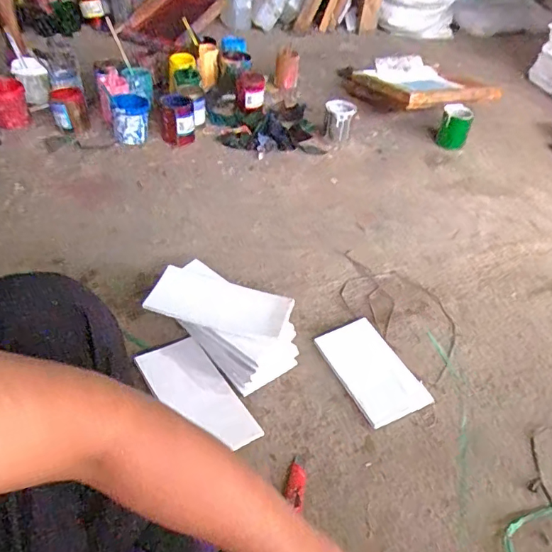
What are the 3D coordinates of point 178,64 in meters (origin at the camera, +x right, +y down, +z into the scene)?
(-0.328, -0.710, 1.580)

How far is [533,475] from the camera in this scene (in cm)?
82.8

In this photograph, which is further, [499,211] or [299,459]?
[499,211]

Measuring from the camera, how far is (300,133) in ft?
5.169

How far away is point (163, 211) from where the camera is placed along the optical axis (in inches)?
54.14

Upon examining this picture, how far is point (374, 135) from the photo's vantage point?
1608 millimetres

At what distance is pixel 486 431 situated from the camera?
882 millimetres

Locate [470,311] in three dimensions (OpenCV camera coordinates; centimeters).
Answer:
(45.4, 8.2, 109.9)

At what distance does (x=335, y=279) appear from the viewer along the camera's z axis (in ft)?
3.840

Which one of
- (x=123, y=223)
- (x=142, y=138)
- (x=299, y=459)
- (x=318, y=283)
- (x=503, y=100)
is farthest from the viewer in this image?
(x=503, y=100)

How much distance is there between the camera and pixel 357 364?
98.0 centimetres

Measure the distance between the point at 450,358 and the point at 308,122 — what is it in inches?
41.55

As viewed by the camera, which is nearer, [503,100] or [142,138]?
[142,138]

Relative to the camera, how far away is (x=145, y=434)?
0.360 m

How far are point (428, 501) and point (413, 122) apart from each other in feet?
4.295

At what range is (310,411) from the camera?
0.911m

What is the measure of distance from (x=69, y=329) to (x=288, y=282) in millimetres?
712

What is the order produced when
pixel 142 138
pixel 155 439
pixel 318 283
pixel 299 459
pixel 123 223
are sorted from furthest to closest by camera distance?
1. pixel 142 138
2. pixel 123 223
3. pixel 318 283
4. pixel 299 459
5. pixel 155 439

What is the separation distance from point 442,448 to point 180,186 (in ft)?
3.392

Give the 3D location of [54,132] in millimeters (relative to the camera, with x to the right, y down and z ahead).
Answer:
(-723, -469, 1532)

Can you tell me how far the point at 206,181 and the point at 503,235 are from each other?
868 mm

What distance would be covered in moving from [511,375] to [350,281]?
40.7 cm
